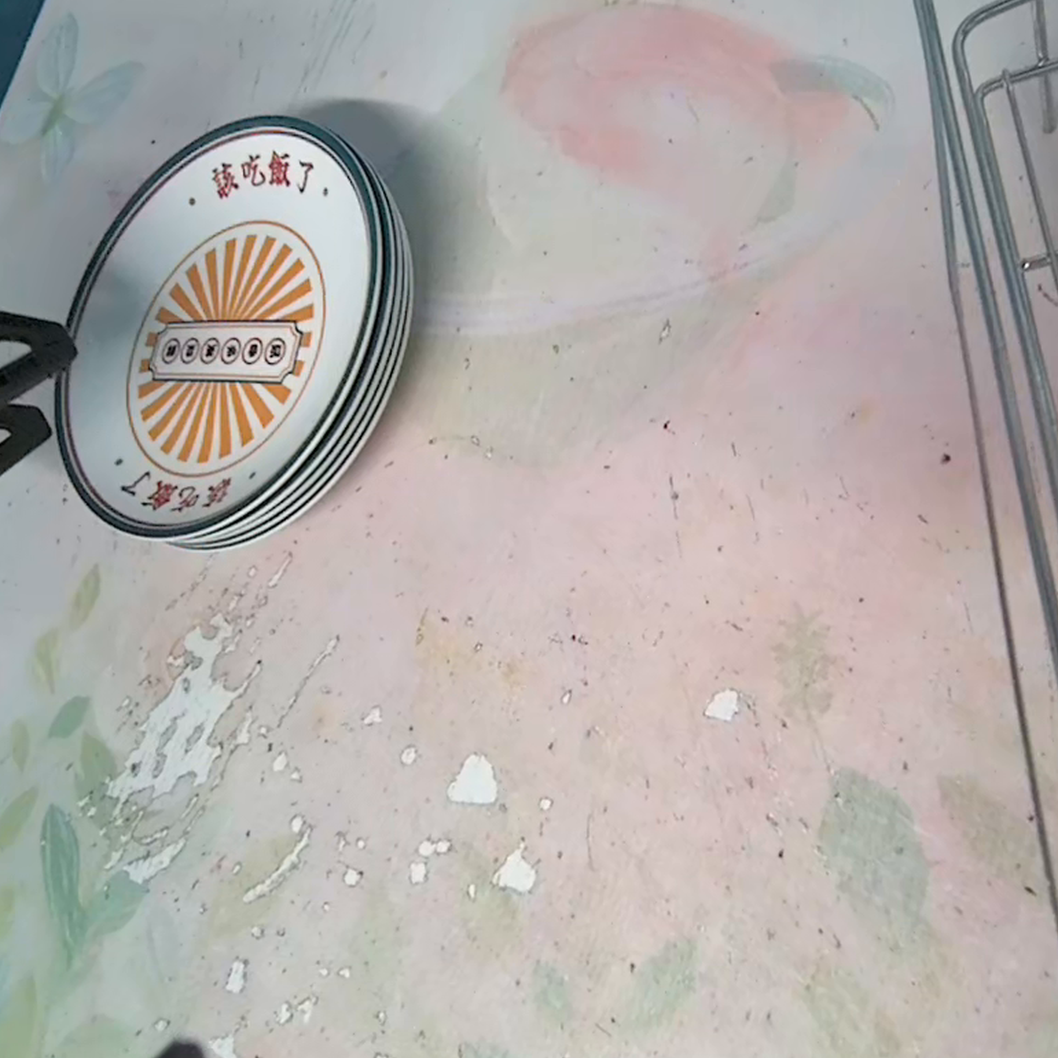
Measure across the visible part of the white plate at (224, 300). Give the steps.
Physical span ≈ 18.3 cm
Edges: (121, 528), (316, 127)
Span in pixels = √((316 - 121)² + (528 - 127)²) = 446 px
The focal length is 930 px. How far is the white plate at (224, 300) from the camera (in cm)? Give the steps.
Depth = focal length · physical span / span in pixels = 930 · 18.3 / 446 = 38.2 cm
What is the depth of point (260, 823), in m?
0.379
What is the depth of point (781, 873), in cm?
29.5
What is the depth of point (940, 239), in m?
0.324
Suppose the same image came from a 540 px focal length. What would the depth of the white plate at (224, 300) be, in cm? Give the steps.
Depth = focal length · physical span / span in pixels = 540 · 18.3 / 446 = 22.2 cm
